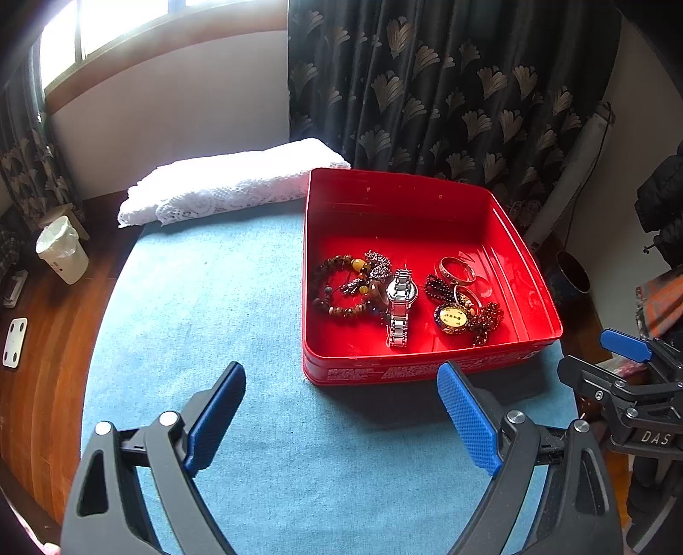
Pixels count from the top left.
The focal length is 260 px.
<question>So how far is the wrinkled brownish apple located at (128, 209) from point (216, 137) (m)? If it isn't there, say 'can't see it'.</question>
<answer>can't see it</answer>
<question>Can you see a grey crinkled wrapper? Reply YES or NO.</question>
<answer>NO.</answer>
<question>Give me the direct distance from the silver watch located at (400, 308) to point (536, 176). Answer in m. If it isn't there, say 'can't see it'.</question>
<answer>That's roughly 1.109 m.</answer>
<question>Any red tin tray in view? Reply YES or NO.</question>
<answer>YES.</answer>
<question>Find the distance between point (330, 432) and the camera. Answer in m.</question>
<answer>Somewhere near 0.189 m.</answer>
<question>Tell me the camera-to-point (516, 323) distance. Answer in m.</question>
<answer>Maybe 0.262 m.</answer>
